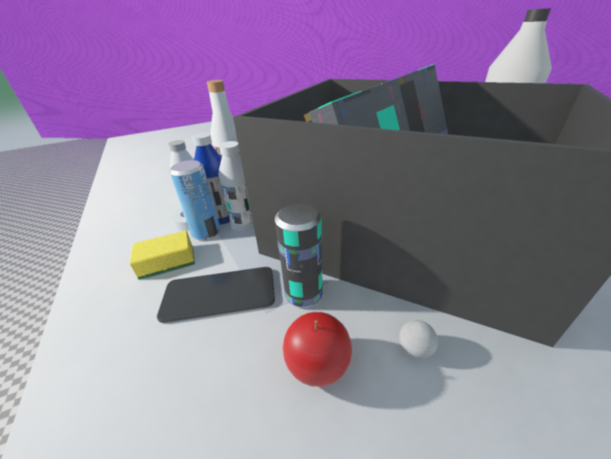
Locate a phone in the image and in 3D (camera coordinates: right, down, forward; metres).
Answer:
(217, 294), at (-0.123, 0.091, 0.394)

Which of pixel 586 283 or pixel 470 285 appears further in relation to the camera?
pixel 470 285

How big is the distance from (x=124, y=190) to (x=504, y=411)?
810 mm

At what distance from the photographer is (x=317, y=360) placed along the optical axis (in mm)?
260

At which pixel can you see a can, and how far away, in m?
[300, 253], 0.320 m

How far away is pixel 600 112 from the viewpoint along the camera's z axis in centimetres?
33.1

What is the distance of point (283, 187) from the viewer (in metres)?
0.37

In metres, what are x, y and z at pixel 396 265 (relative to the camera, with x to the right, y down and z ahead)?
(0.114, 0.046, 0.356)

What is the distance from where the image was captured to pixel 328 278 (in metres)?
0.42

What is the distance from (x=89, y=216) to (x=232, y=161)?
37.7cm

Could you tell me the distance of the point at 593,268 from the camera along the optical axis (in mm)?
255

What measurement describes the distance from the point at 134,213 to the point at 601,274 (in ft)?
2.38

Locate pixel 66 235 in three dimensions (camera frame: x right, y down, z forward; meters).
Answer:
(-1.683, 0.040, 1.988)

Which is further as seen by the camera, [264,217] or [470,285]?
[264,217]

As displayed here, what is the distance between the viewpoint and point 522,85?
1.414 feet

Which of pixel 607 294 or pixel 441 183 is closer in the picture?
pixel 441 183

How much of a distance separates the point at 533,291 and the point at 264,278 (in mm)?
321

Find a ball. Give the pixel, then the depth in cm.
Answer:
(418, 339), 29.5 cm

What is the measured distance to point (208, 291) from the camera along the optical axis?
400 mm

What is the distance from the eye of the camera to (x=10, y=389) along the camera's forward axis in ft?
3.67
